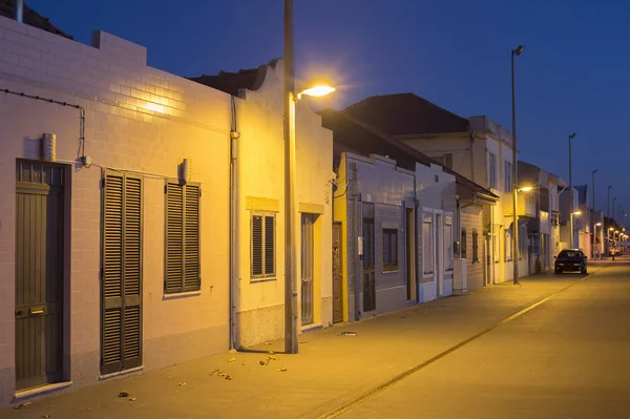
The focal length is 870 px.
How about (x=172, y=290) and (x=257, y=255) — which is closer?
(x=172, y=290)

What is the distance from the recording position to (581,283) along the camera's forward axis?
42781mm

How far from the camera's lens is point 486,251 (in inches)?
1606

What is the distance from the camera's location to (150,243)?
12.9 meters

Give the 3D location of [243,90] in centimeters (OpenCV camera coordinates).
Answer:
(-131, -215, 1585)

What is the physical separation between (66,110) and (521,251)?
44.0 meters

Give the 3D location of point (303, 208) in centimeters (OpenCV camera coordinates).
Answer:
(-23, -2, 1842)

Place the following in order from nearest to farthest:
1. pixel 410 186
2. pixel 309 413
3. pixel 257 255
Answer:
pixel 309 413
pixel 257 255
pixel 410 186

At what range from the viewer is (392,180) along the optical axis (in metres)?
25.0

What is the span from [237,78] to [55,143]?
6996 mm

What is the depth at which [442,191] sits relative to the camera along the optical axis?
3133cm

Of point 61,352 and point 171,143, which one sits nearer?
point 61,352

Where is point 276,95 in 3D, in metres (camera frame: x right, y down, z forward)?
(-0.75, -2.25, 17.20)

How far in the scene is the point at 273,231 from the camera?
17062mm

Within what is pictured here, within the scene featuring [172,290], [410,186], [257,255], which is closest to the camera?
[172,290]

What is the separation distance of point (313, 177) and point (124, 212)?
7.32m

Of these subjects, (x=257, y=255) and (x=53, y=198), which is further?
(x=257, y=255)

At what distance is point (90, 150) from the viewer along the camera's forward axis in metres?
11.5

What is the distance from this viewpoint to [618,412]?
994 centimetres

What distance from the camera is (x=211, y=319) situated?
14.5 meters

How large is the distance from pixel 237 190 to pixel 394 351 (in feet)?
13.2

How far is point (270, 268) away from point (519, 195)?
1291 inches

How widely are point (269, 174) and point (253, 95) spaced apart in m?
1.57
